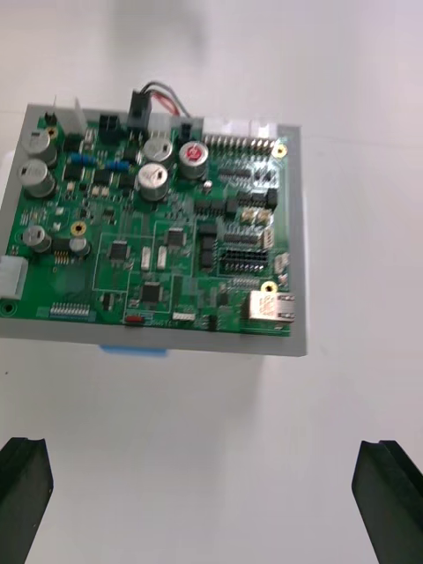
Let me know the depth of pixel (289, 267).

8.3 in

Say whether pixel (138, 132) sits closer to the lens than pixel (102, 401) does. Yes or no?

Yes

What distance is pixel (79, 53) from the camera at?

17.3 in

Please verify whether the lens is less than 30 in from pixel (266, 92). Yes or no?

Yes

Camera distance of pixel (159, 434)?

12.2 in

